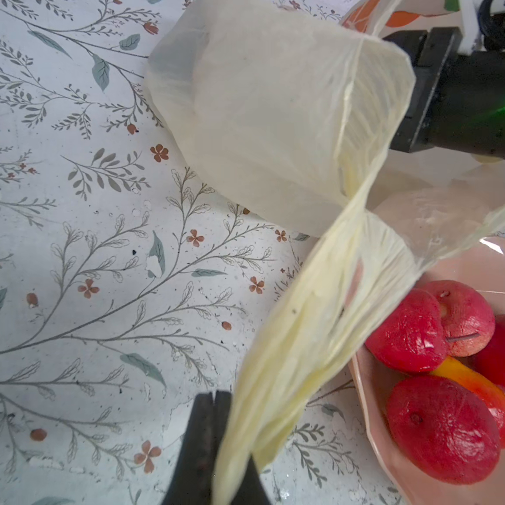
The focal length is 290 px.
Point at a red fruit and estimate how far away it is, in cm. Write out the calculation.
Position in the image: (408, 344)
Edges: (389, 367), (439, 312)
Span in pixels = √((439 − 389)² + (367 − 312)²) = 74 px
Real span ≈ 5.2 cm
Distance from the camera = focal length × real span / span in pixels = 290 × 5.2 / 74 = 20.4 cm
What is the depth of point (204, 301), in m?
0.222
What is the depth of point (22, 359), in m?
0.173
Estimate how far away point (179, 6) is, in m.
0.337
